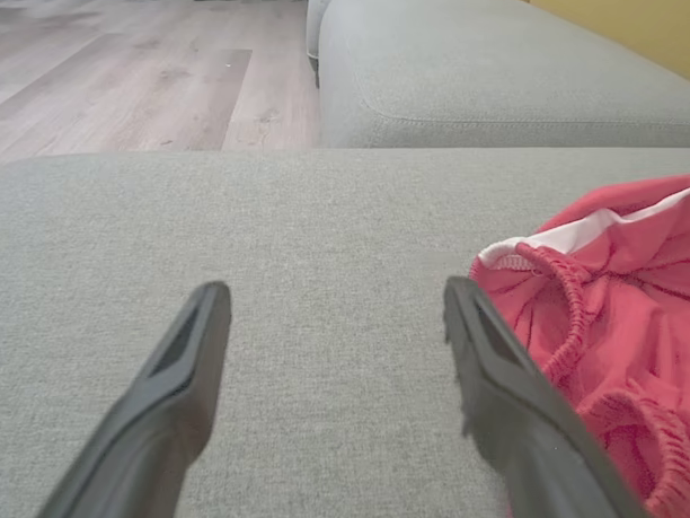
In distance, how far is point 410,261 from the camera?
0.331 m

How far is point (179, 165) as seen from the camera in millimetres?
464

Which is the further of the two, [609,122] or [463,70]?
[463,70]

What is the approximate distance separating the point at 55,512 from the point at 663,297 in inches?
11.45

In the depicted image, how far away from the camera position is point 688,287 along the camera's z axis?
277mm

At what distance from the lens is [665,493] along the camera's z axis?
16.4cm

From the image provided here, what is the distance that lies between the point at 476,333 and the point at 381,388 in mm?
170

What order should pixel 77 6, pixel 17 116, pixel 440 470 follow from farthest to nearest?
pixel 77 6
pixel 17 116
pixel 440 470

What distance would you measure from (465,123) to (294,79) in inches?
57.14

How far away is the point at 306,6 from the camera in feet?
11.073

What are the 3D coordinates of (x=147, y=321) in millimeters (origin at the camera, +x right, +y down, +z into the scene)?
(-103, 32, 286)

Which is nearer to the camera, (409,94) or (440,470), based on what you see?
(440,470)

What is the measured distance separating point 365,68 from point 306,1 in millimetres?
3033

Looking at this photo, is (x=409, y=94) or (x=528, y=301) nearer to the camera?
(x=528, y=301)

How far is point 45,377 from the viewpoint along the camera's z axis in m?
0.255

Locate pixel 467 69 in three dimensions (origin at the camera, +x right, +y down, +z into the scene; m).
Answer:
(0.177, -0.274, 0.793)

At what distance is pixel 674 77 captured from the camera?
86.8 cm

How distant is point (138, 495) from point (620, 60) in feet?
3.356

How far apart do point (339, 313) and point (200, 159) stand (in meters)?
0.252

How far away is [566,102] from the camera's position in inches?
28.99

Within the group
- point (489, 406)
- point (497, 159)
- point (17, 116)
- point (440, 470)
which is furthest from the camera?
point (17, 116)

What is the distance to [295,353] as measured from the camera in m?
0.269

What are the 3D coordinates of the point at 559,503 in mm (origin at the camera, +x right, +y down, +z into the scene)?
(25, 29, 66)
